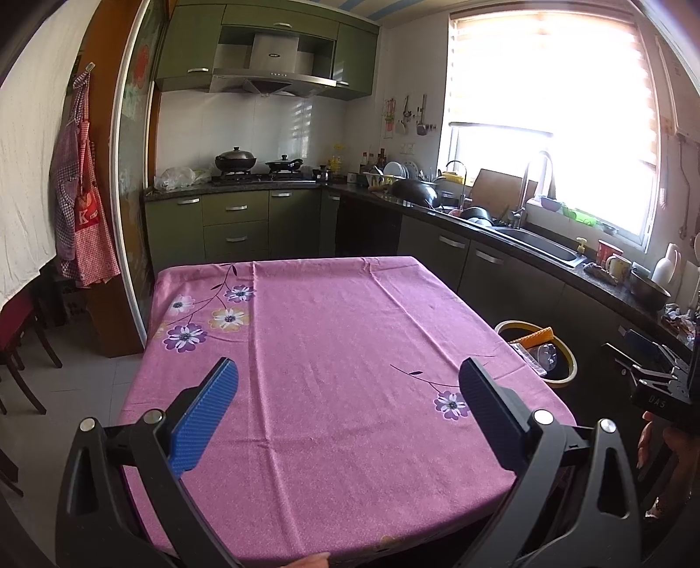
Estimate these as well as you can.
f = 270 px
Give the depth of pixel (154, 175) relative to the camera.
156 cm.
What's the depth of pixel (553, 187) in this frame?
85 cm.
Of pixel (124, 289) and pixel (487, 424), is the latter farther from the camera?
No.
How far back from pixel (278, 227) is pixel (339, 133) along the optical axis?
42 cm.
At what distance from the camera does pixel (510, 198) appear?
116 cm.
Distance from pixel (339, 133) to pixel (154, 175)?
172 cm.
